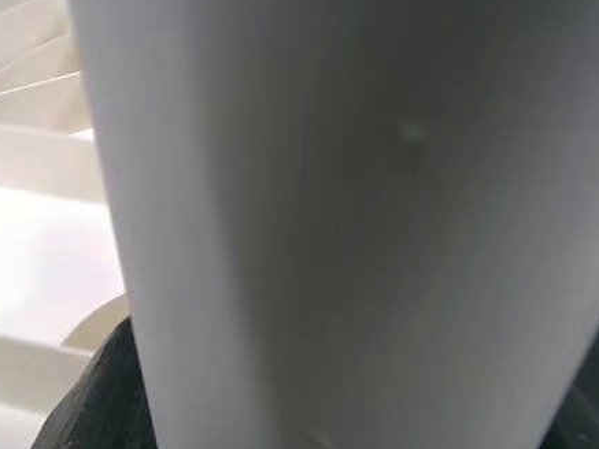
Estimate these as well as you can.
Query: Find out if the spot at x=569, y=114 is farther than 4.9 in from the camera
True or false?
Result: False
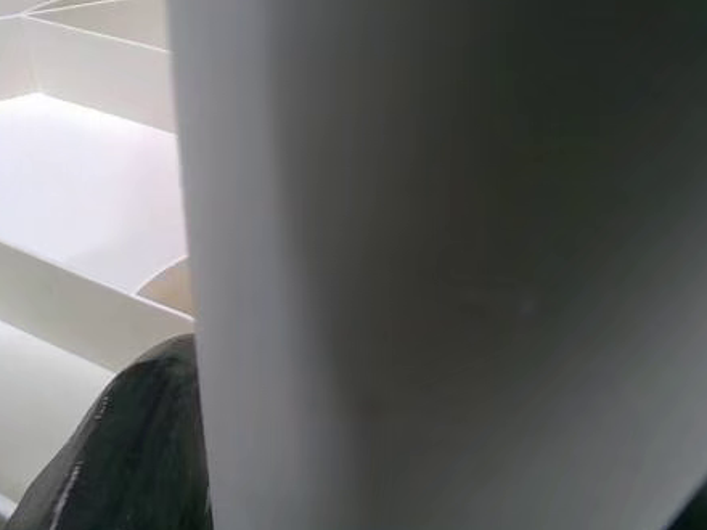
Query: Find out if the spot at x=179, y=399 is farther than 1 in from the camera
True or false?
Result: True
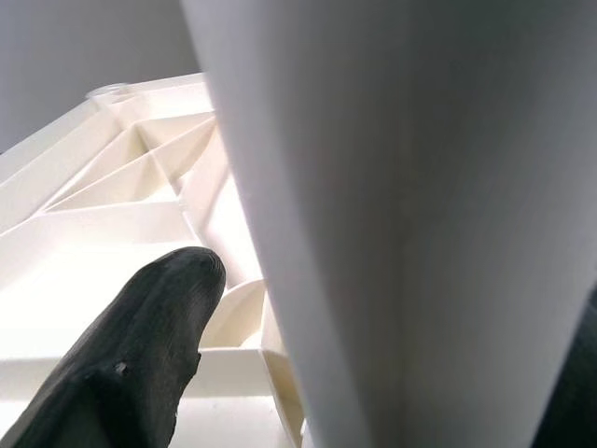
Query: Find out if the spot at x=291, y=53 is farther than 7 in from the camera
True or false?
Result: False
